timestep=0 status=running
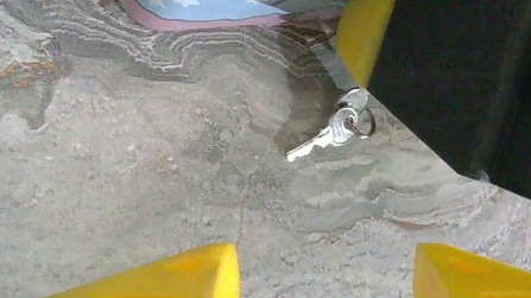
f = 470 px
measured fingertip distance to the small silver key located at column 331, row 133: 7 cm
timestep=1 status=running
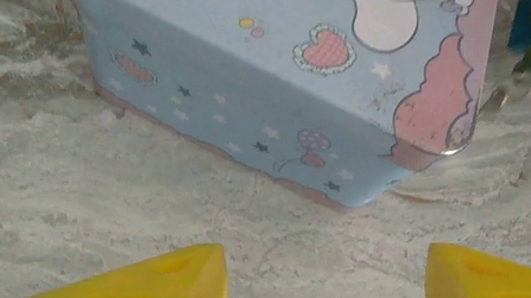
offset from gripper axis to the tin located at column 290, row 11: Left by 1 cm, up by 3 cm
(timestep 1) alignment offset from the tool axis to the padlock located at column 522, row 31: Right by 9 cm, up by 1 cm
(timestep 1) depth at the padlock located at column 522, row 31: 20 cm
